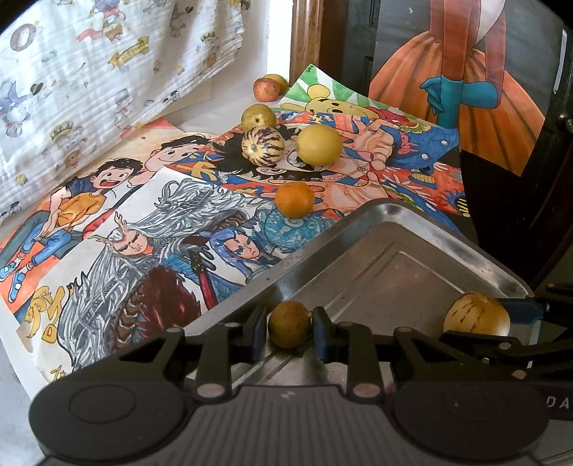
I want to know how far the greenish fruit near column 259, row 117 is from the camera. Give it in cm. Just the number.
34.8

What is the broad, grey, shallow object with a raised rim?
It appears to be a round metal tray or pan.

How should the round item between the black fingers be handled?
It should be held with gentle, even pressure so that it is neither bruised nor dropped.

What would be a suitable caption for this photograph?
Robotic gripper among fruit on cartoon-printed fabric

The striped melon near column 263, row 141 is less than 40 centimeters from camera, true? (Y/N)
Y

